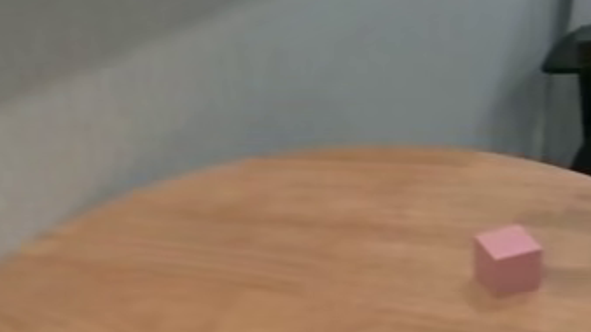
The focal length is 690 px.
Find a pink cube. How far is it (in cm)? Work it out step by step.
Location: (507, 254)
Opposite edges: (508, 226), (508, 294)
Span in the image = 294 - 226 = 68 px
Physical span ≈ 4.3 cm
Distance = focal length * physical span / span in the image = 690 * 4.3 / 68 = 43.6 cm
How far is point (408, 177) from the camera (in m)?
0.576
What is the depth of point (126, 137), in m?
0.670
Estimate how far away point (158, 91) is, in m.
0.682
